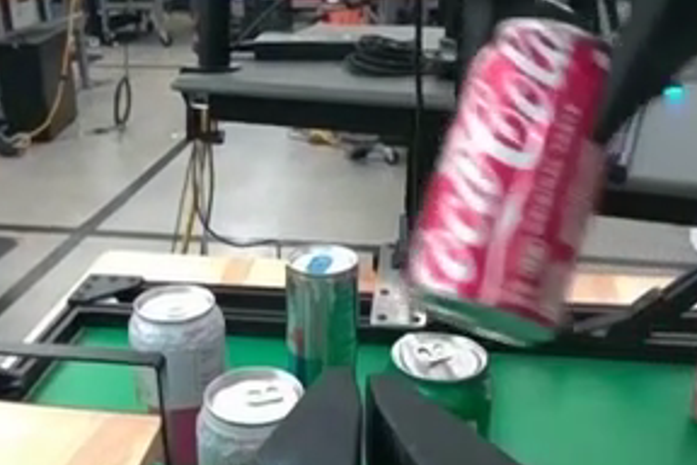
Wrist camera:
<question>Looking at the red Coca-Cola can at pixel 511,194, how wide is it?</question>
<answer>About 6.2 cm.</answer>
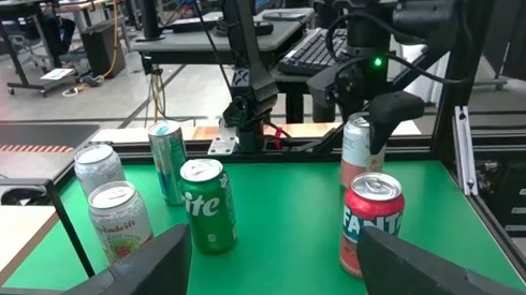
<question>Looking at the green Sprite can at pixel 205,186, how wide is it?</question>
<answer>About 6.1 cm.</answer>
